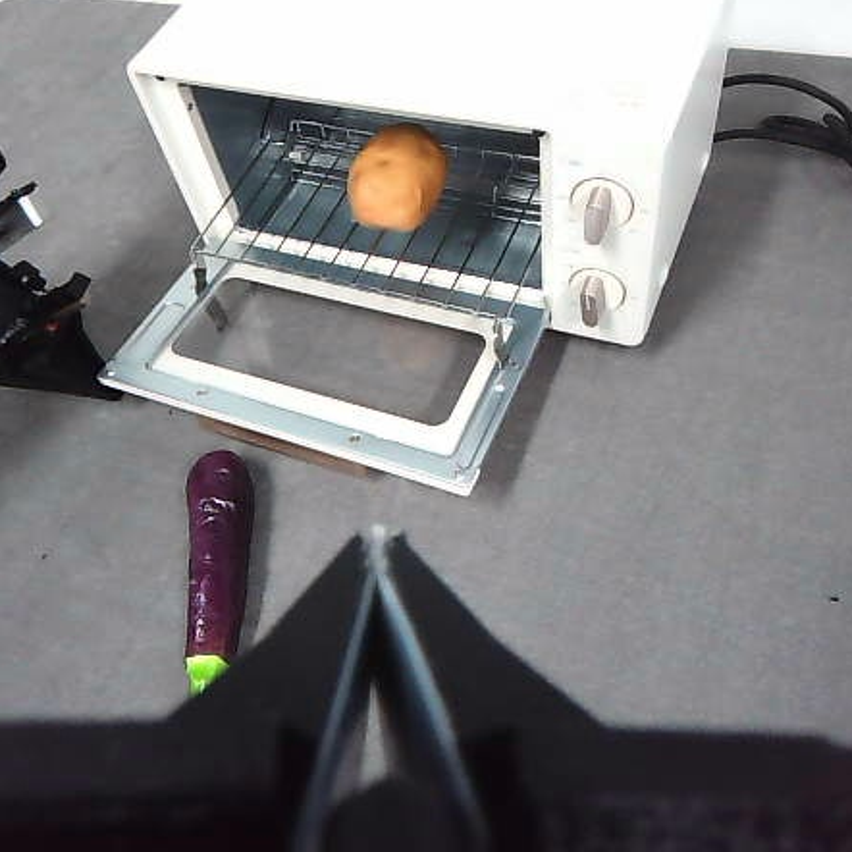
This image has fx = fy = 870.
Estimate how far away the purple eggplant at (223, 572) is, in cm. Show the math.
True span ~ 3.5 cm
Edges: (190, 572), (246, 572)
Span in the image = 246 - 190 = 56 px
Depth = focal length * true span / span in the image = 870 * 3.5 / 56 = 54.4 cm
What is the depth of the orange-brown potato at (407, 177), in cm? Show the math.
True span ~ 6.5 cm
Edges: (349, 177), (444, 177)
Span in the image = 444 - 349 = 95 px
Depth = focal length * true span / span in the image = 870 * 6.5 / 95 = 59.5 cm
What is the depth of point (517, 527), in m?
0.569
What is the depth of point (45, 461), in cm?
65.6
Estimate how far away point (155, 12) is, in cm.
102.1
